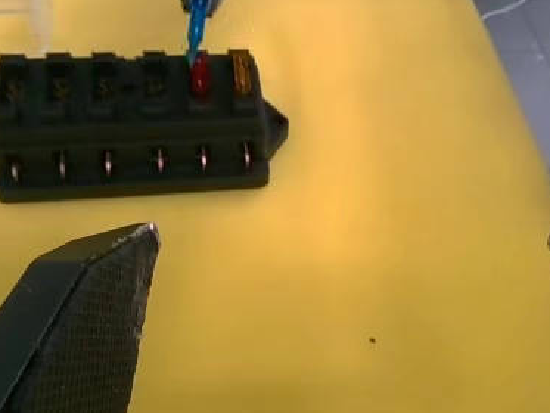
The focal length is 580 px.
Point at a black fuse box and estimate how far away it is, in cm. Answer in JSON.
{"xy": [102, 124], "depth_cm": 18.2}
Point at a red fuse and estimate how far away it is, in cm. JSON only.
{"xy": [201, 83], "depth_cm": 19.2}
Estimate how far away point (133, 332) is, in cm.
8.8
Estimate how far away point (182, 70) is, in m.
0.198
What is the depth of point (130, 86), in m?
0.193
